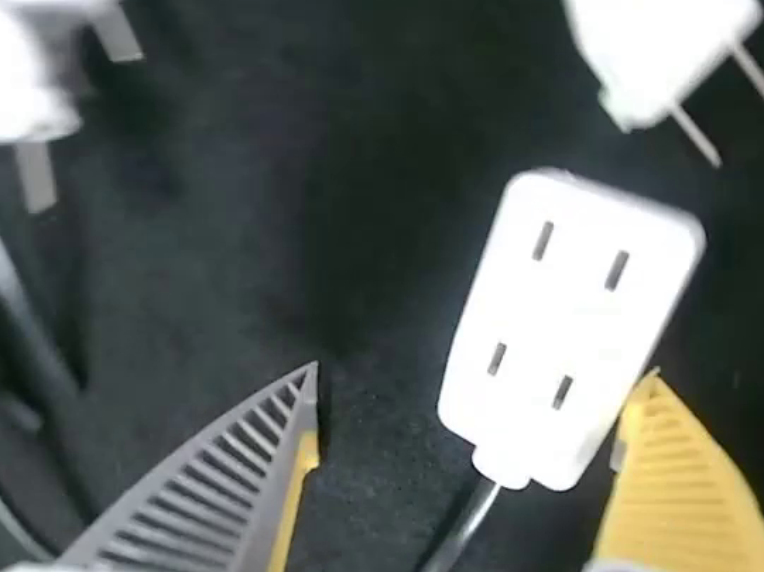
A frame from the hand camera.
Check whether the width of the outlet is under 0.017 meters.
No.
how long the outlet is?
0.063 meters.
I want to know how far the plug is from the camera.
0.110 meters.
